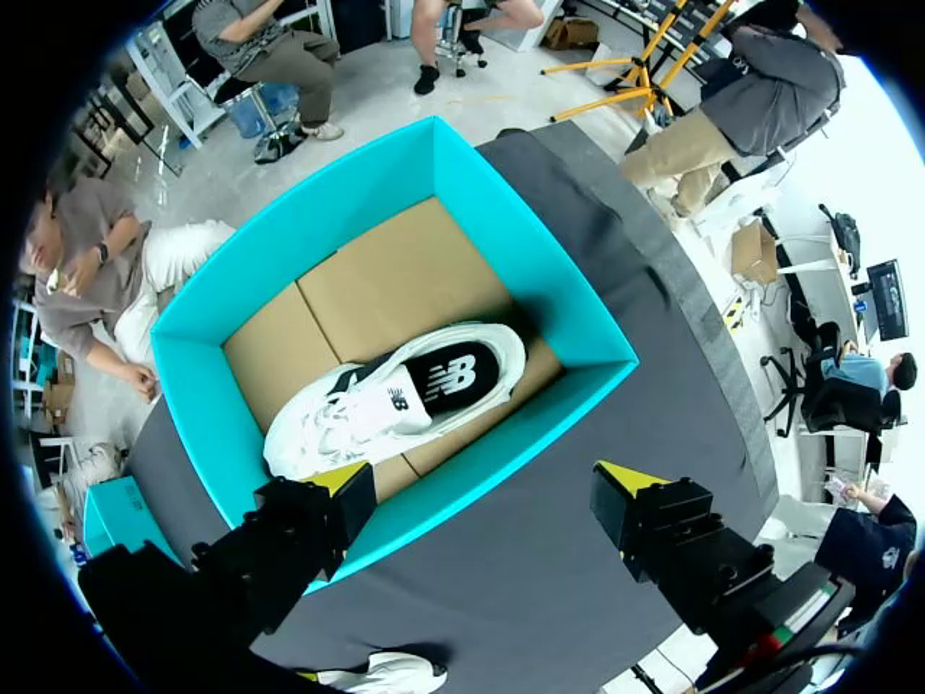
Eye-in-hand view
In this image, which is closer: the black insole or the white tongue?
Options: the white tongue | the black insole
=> the white tongue
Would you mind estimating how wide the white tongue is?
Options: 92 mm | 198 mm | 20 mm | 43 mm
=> 43 mm
